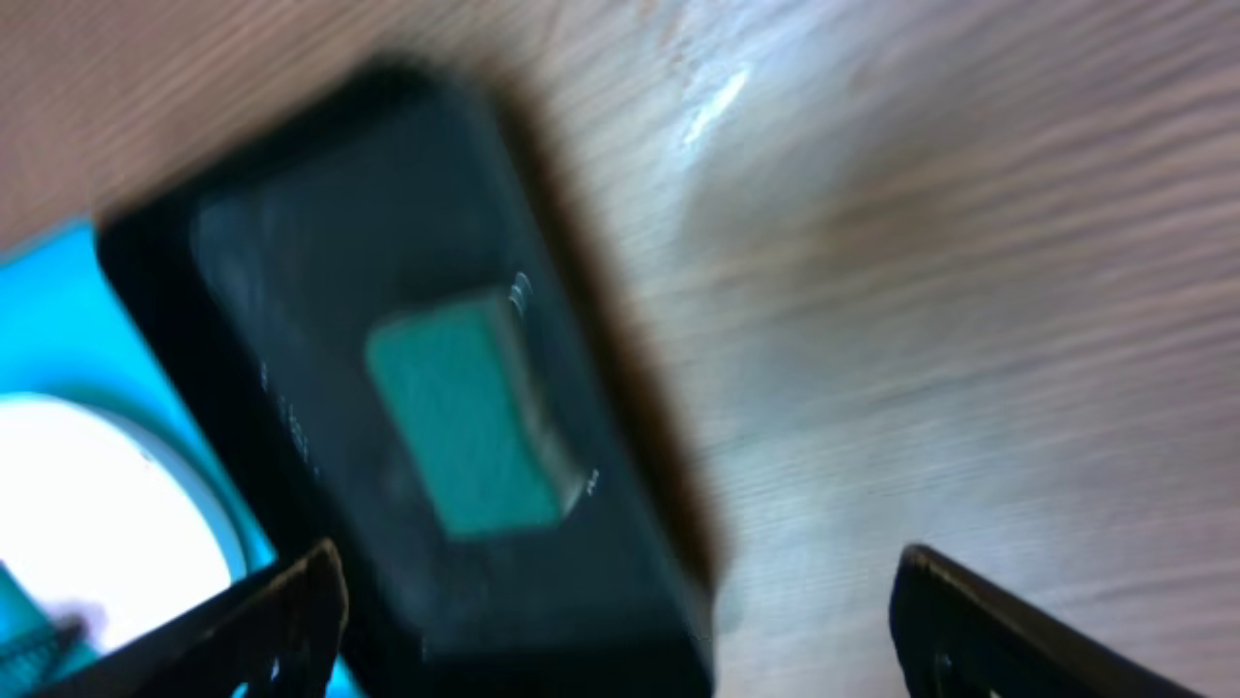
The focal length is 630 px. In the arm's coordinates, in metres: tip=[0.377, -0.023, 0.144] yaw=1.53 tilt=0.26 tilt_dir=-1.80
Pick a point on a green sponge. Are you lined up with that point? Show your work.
Green sponge: at (446, 351)
Going straight down, the gripper lands at: (721, 293)
Error right in the image ~ -0.096 m
Error up in the image ~ -0.022 m
Image right, in the arm's axes = (cos(yaw), sin(yaw)) = (cos(1.53), sin(1.53)) = (0.041, 0.999)
Image up, in the arm's axes = (-sin(yaw), cos(yaw)) = (-0.999, 0.041)
Move = error right * image right + error up * image up = -0.096 * (0.041, 0.999) + (-0.022) * (-0.999, 0.041) = (0.018, -0.097) m
Goal = tip + move = (0.377, -0.023) + (0.018, -0.097) = (0.395, -0.120) m
Distance to move = sqrt(0.018**2 + (-0.097)**2) = 0.099 m
Lined up (within 0.02 m)? 0.099 >= 0.02, so no
